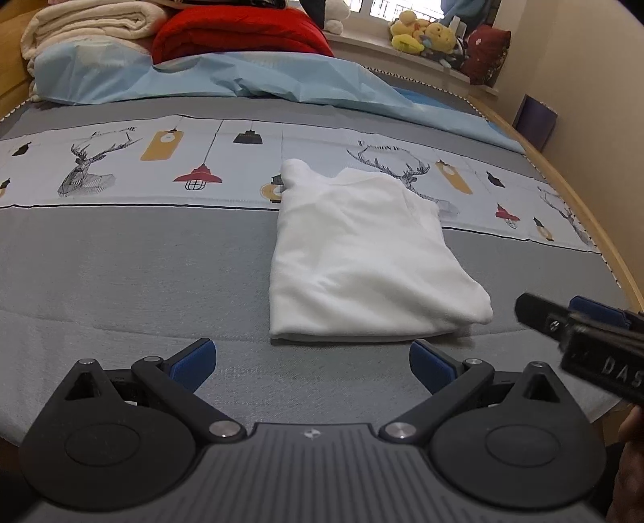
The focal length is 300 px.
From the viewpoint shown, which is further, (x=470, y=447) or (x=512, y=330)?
(x=512, y=330)

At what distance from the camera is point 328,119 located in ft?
2.220

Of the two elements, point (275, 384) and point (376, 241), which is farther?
point (376, 241)

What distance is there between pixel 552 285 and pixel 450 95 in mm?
1239

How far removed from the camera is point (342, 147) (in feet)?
1.920

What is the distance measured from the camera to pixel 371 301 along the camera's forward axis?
30.1 centimetres

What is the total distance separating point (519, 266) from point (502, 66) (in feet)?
4.558

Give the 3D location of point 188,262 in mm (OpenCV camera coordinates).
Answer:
(-152, -9, 334)

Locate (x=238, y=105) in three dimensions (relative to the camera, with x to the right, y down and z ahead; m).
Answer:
(-0.195, -0.424, 0.663)

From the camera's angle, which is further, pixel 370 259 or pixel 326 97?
pixel 326 97

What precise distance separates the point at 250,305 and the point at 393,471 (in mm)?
280

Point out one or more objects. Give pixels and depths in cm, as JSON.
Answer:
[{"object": "white garment", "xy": [363, 258], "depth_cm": 32.8}, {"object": "grey bedspread", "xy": [121, 262], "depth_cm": 31.5}]

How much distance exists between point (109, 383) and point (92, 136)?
2.319 ft

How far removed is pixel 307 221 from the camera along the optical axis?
0.340m

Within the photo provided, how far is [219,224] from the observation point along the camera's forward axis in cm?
38.2

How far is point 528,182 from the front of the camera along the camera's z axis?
0.727 m

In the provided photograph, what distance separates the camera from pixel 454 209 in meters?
0.512

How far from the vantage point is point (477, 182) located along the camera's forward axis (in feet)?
2.031
